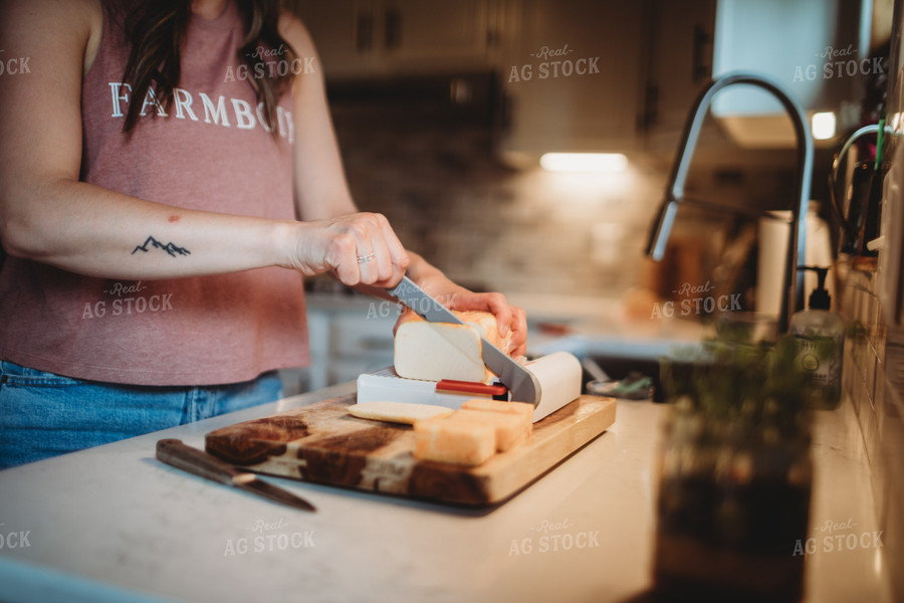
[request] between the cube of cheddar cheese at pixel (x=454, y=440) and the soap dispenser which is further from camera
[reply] soap dispenser
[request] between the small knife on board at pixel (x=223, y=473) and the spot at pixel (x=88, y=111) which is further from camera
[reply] spot at pixel (x=88, y=111)
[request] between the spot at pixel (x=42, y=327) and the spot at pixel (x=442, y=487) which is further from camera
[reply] spot at pixel (x=42, y=327)
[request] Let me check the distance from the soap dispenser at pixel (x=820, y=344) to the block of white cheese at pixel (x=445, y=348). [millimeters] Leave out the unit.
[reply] 443
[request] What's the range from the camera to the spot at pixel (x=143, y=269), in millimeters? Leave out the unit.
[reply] 1090
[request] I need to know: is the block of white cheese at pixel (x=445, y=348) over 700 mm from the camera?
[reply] yes
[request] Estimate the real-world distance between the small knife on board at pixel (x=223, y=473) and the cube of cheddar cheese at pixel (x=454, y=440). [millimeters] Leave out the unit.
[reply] 225
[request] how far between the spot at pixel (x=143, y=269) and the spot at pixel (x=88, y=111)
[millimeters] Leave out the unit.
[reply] 253
